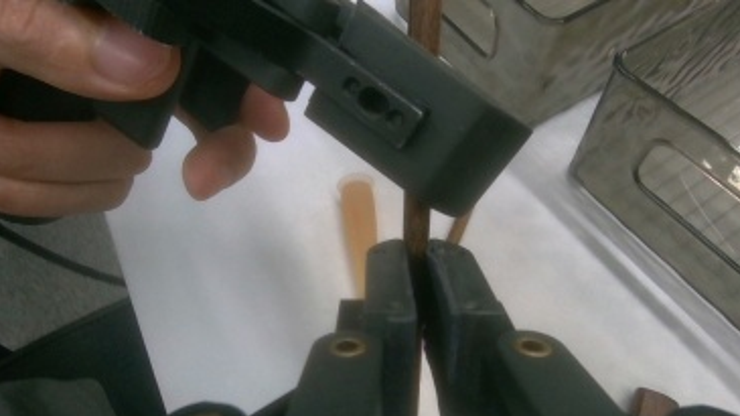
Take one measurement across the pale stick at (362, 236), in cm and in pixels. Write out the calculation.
True size ≈ 2.0 cm
Opposite edges: (342, 239), (379, 235)
Size in pixels = √((379 − 342)² + (239 − 235)²) = 37 px
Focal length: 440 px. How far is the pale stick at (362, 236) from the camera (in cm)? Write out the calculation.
Depth = focal length × true size / size in pixels = 440 × 2.0 / 37 = 23.8 cm
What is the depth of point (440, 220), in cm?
24.4
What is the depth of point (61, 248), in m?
1.016
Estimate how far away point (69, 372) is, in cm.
33.7
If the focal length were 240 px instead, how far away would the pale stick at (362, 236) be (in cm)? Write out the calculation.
Depth = focal length × true size / size in pixels = 240 × 2.0 / 37 = 13.0 cm
